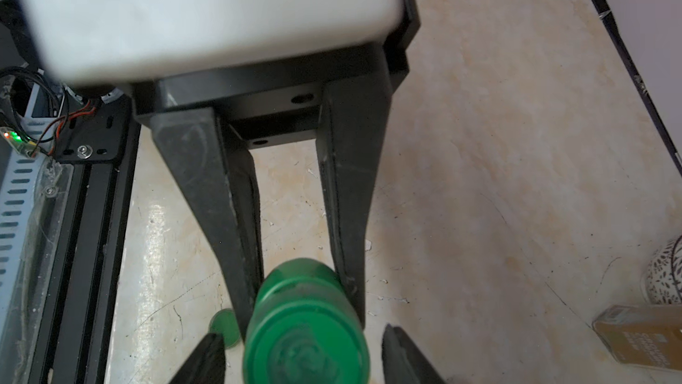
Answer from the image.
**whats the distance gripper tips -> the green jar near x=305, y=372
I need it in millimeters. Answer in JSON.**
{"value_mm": 16}

